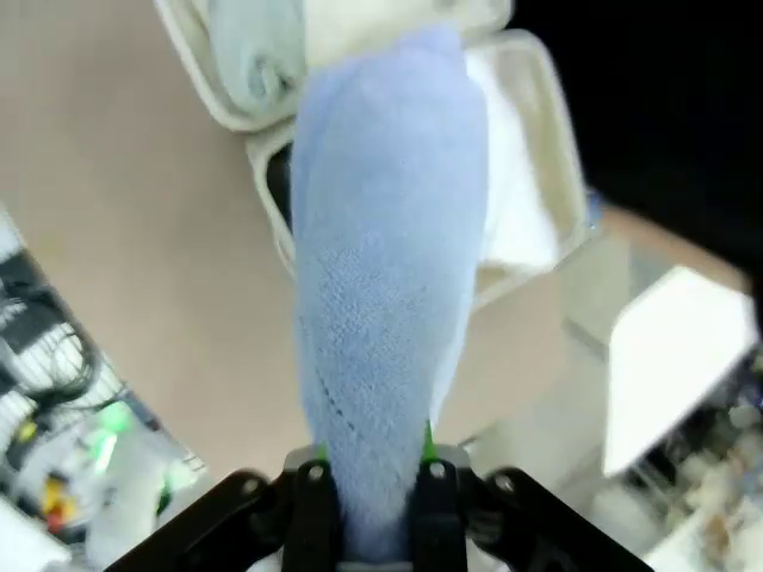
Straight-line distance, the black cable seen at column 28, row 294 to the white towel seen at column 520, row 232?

It's about 676 millimetres.

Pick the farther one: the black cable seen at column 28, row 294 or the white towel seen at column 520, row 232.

The black cable is further away.

